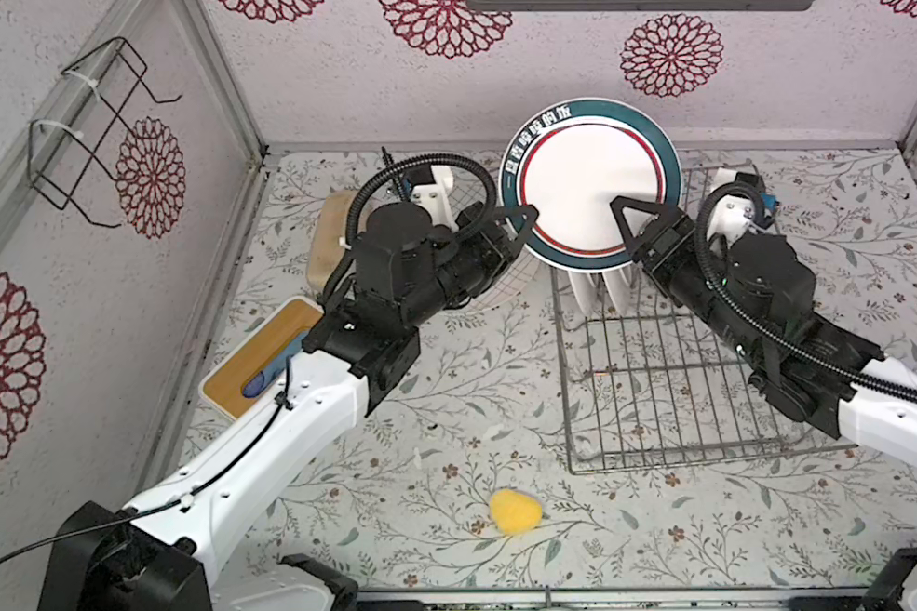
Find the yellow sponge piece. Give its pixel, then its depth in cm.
(515, 512), 82.8 cm
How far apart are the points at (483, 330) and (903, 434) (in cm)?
61.0
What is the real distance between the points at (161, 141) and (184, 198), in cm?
9.9
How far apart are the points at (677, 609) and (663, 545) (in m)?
0.07
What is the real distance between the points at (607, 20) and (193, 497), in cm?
87.3
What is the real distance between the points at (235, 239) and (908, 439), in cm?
101.9
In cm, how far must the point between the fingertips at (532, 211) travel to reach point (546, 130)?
9.3
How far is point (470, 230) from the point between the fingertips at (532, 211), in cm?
10.7
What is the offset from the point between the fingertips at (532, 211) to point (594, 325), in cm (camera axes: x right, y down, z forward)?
8.2, 16.5, 23.4
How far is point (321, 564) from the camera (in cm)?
68.1
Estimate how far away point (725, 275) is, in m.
0.58
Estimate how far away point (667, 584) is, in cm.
79.8
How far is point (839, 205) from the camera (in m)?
1.16
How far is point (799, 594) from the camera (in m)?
0.80
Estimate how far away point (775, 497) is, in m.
0.86
